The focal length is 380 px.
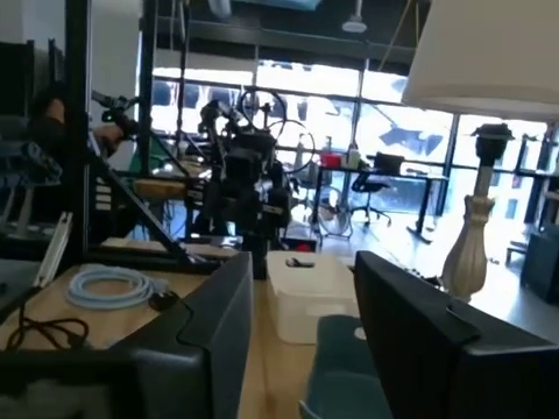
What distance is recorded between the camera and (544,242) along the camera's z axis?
10.391 feet

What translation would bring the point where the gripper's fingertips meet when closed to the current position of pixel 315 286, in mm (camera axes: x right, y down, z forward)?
(58, 129, 613)

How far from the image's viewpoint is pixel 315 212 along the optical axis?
3.981 m

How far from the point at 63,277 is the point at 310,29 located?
14.396ft

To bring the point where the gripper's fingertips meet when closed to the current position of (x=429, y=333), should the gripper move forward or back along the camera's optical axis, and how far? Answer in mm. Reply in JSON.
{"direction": "back", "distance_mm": 38}

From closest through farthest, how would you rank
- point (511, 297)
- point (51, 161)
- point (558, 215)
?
point (51, 161) → point (511, 297) → point (558, 215)

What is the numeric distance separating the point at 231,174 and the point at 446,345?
22.73 inches

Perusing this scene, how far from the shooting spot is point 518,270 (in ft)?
12.175

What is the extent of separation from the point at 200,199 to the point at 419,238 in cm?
379.5

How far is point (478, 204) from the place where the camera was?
0.512m

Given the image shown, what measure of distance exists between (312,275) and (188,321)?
2.216 ft

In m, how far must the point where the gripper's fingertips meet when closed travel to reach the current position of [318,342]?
0.388

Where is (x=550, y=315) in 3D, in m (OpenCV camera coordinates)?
(1.995, 0.786, 2.783)

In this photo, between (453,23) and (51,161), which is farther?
(51,161)

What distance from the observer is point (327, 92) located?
4.475 meters

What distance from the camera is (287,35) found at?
4381 millimetres

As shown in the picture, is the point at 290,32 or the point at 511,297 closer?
the point at 511,297

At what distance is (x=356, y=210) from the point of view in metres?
4.446

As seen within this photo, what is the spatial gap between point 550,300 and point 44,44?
5010 millimetres

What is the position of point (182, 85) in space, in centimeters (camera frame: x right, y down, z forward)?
(-103.9, -132.3, 400.9)

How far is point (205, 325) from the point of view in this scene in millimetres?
65

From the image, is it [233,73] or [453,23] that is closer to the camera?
[453,23]

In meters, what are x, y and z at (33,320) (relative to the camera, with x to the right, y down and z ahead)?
(-0.347, 0.157, 0.525)

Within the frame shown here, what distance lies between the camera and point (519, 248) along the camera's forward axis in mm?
3803

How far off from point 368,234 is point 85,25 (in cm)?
357.0

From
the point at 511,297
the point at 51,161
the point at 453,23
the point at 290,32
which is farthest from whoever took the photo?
the point at 290,32

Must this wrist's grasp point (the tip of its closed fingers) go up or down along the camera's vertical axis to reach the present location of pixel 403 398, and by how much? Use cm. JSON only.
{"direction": "down", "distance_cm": 2.4}
